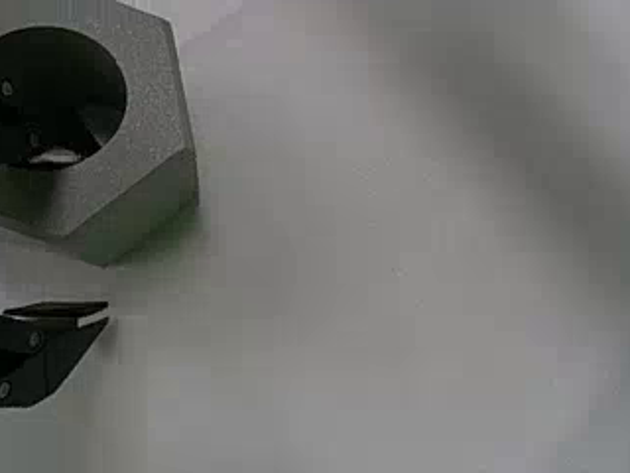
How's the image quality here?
It's a bit soft, with visible blocky compression artefacts.
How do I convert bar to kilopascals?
Multiply by 100, since 1 bar is 100 kPa.
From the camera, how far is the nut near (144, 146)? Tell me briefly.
The z-distance from the camera to the nut near (144, 146) is 0.124 m.
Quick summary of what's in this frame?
A hexagonal, nut-like part with a round hole sits at the upper left by the gripper's fingers, and the rest is mostly bare surface.
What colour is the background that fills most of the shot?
Light grey
